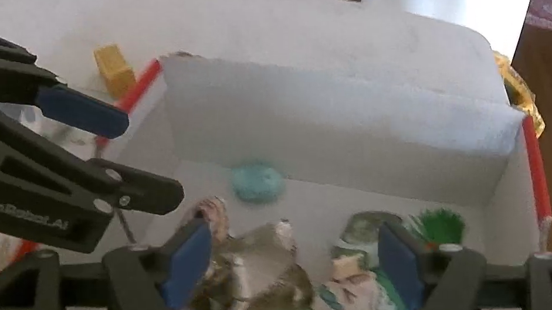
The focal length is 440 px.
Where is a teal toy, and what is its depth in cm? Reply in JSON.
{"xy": [256, 183], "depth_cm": 34.5}
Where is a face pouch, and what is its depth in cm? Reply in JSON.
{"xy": [354, 302], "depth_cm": 23.4}
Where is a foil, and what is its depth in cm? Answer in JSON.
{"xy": [258, 284], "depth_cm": 24.7}
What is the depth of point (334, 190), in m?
0.359
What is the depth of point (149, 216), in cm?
33.0
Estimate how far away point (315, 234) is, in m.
0.329
